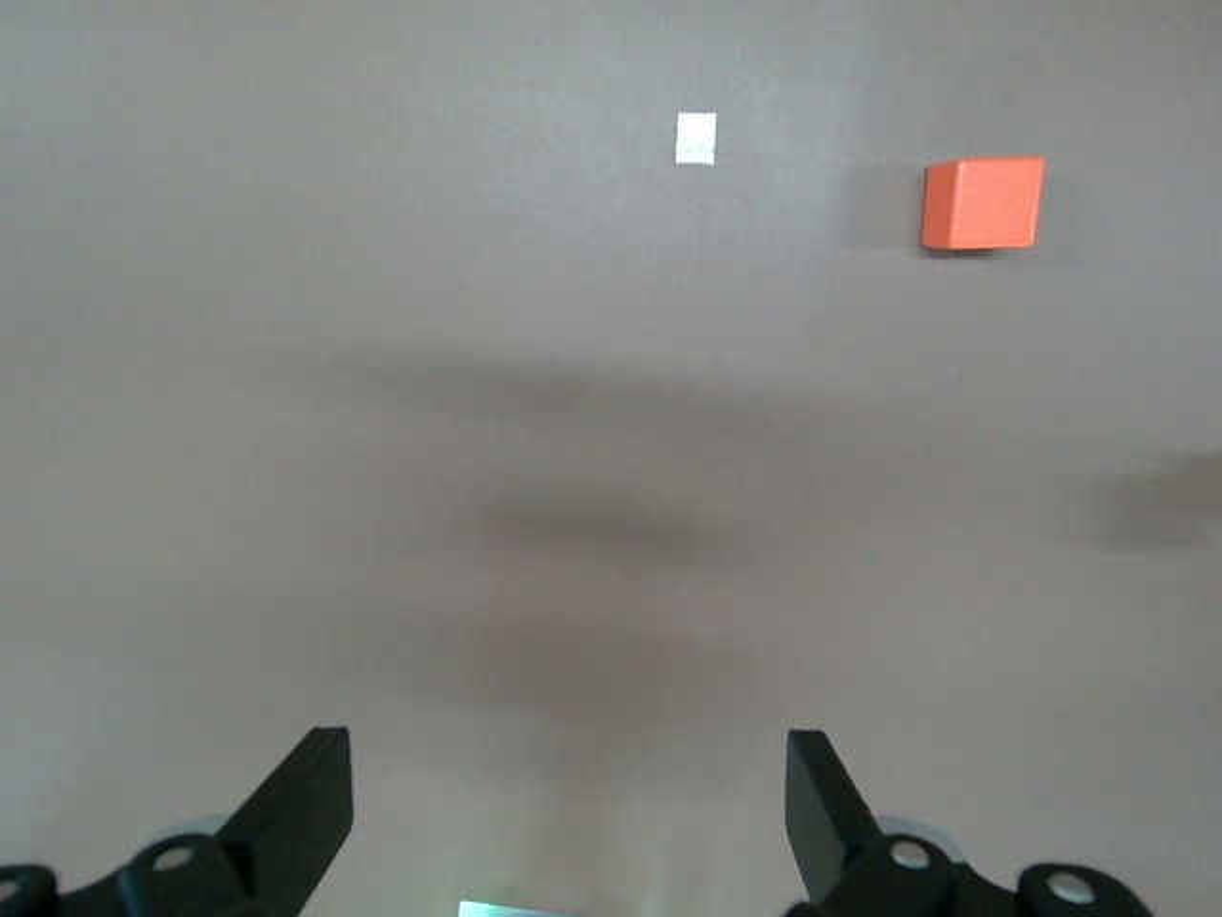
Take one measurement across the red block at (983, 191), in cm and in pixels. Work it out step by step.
True size ≈ 4.9 cm
Edges: (983, 159), (983, 247)
Size in the image = 247 - 159 = 88 px
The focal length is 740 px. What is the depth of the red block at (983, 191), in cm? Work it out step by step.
Distance = focal length × true size / size in the image = 740 × 4.9 / 88 = 41.2 cm
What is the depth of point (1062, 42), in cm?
43.8
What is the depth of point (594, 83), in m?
0.452
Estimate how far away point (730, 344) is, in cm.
49.8
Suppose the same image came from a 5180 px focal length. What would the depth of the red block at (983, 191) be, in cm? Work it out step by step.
Distance = focal length × true size / size in the image = 5180 × 4.9 / 88 = 288.4 cm
